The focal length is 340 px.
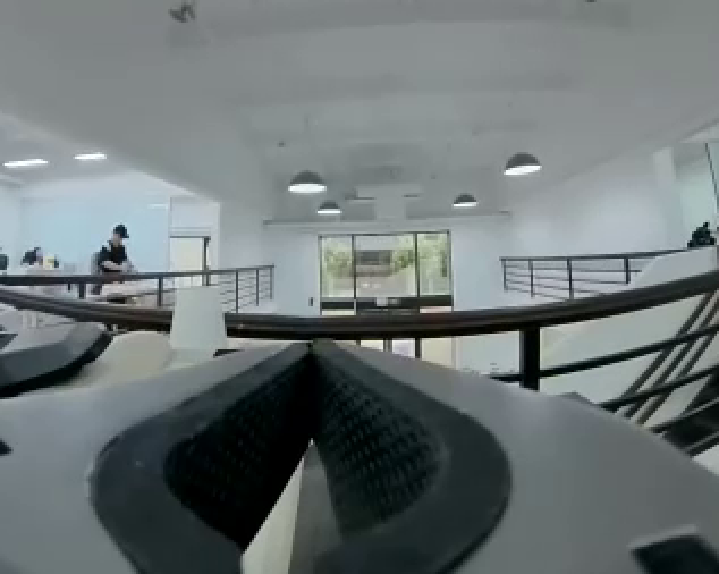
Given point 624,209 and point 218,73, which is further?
point 624,209

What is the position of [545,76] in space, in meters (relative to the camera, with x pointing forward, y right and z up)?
(4.031, 2.796, 2.797)

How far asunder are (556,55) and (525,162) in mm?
1502

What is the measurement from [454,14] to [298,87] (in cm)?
226.1

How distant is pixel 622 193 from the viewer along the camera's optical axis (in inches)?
165.55

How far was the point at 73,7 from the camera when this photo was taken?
172.9 centimetres

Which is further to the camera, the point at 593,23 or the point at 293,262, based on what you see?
the point at 293,262

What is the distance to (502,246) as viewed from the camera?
786.9 cm

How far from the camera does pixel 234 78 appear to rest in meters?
3.591

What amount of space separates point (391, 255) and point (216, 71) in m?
5.715

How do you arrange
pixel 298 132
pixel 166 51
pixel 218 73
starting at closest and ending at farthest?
pixel 166 51 < pixel 218 73 < pixel 298 132

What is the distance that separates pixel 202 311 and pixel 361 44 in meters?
3.677

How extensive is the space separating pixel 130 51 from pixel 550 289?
24.464 feet

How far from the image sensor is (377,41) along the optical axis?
10.532ft

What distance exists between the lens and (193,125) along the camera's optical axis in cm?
401.2

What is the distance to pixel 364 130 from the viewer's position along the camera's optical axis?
5.220m

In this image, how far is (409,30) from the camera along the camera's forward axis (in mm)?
3045

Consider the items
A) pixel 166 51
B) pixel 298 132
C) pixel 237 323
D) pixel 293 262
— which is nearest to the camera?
pixel 237 323

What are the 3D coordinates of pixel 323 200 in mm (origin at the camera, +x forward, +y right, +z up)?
(7431, -792, 1887)

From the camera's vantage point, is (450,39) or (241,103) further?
(241,103)

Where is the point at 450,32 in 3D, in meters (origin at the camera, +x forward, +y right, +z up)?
(3.116, 1.130, 2.755)

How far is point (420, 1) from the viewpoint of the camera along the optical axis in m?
2.619

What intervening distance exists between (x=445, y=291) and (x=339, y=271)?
253.6 centimetres
